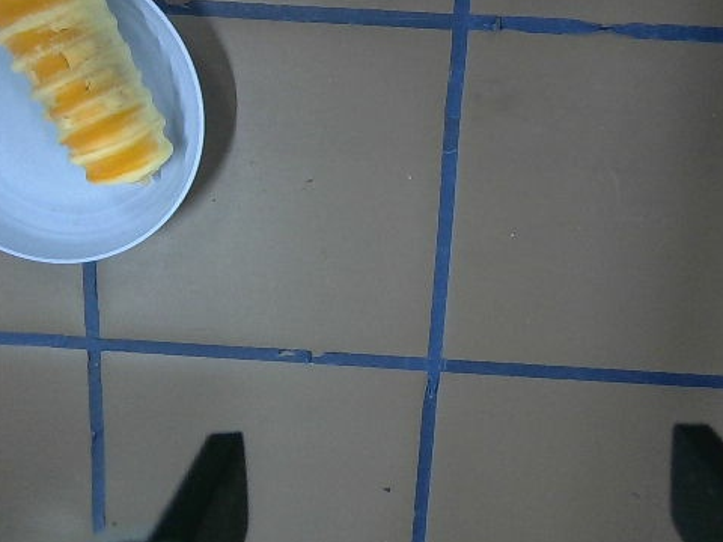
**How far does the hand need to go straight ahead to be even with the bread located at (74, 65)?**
0.259 meters

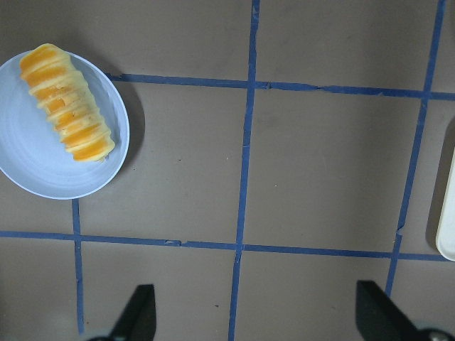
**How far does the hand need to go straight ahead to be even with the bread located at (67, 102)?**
0.255 meters

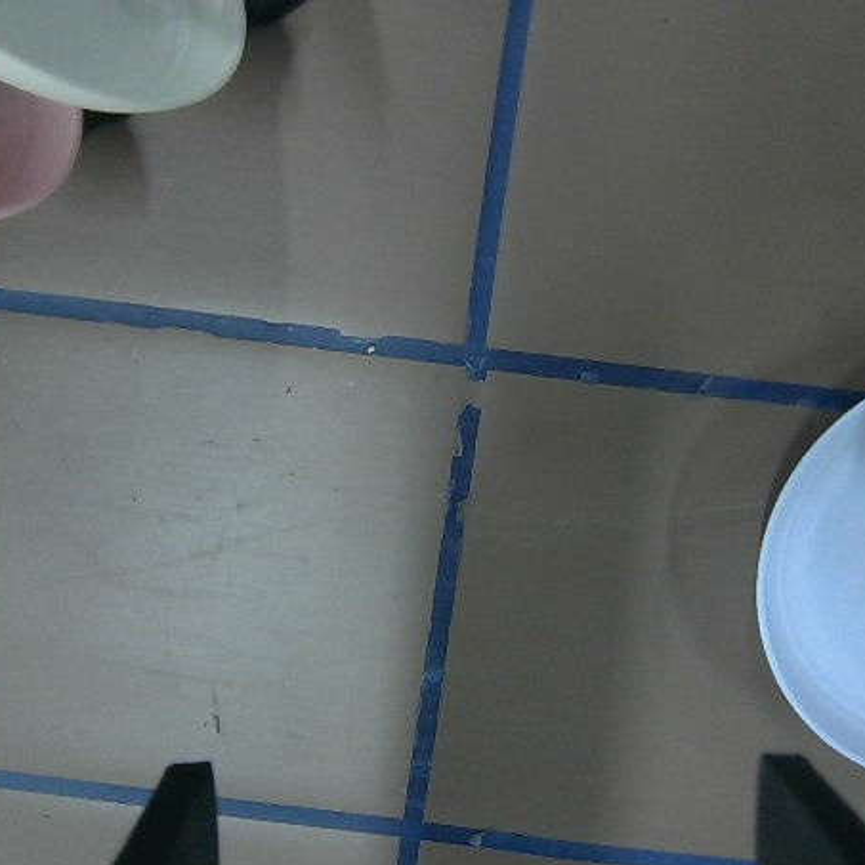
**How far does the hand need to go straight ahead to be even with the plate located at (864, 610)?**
0.255 meters

